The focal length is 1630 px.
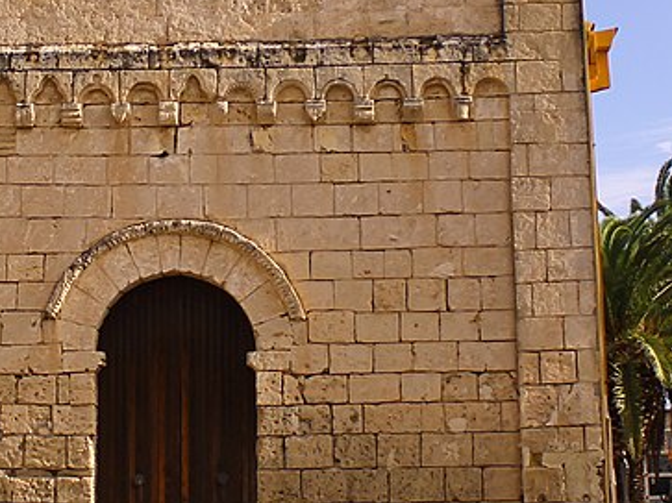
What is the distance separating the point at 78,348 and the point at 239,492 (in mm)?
1702

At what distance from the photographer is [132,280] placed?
12914 mm

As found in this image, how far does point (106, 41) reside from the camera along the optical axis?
13.2 m

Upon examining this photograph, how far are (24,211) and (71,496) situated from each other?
2.29 meters

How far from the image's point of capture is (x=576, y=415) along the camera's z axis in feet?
41.7

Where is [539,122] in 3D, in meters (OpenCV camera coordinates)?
(1.62, -1.03, 13.10)

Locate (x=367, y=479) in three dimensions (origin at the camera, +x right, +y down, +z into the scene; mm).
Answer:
(236, 1760, 12768)

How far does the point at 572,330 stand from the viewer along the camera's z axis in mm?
12788

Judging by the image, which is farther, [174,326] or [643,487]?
[643,487]

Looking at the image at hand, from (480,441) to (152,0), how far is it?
4412 mm

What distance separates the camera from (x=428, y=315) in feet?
42.4

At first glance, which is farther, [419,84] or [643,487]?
[643,487]

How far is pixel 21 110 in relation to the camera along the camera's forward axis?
13.0m

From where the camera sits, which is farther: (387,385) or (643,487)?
(643,487)

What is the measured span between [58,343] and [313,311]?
203 cm

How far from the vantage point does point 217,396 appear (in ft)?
42.8

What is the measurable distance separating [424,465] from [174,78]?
3.65 meters

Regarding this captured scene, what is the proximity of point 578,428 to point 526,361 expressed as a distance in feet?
2.07

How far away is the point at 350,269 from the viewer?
42.6 feet

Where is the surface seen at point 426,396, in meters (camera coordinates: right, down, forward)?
(0.70, 1.12, 12.84)

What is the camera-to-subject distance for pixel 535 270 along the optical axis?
12.9 m
